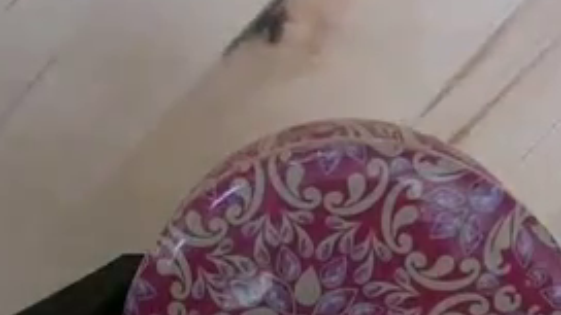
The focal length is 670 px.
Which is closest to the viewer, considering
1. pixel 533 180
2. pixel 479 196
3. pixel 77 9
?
pixel 479 196

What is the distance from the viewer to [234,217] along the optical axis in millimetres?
78

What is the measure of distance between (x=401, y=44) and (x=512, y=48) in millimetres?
28

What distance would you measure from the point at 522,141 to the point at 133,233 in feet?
0.309

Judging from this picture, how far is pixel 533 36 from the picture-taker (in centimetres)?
15.9

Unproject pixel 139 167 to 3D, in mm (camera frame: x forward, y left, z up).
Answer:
(143, 31, -2)

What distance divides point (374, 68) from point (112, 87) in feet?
0.190

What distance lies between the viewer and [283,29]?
0.479 ft

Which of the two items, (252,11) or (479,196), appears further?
(252,11)

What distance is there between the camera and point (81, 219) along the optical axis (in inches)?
5.59

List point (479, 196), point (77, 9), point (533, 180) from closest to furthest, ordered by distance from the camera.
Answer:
point (479, 196) < point (77, 9) < point (533, 180)

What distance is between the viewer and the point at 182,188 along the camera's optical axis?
146mm

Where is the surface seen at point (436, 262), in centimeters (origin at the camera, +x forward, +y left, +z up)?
(7.8, -1.8, -1.2)

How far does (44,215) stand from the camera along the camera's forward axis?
0.140 metres

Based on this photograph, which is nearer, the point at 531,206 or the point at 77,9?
the point at 77,9

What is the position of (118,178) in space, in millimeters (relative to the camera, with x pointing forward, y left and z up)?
(143, 35, -4)

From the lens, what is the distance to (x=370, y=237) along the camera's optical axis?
7.8cm

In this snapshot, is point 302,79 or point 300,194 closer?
point 300,194

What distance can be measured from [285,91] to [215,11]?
2.3 cm

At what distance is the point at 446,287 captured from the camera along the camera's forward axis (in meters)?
0.078

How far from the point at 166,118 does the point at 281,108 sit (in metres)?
0.025

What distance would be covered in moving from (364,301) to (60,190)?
0.276ft

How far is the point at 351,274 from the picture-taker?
7.8 centimetres
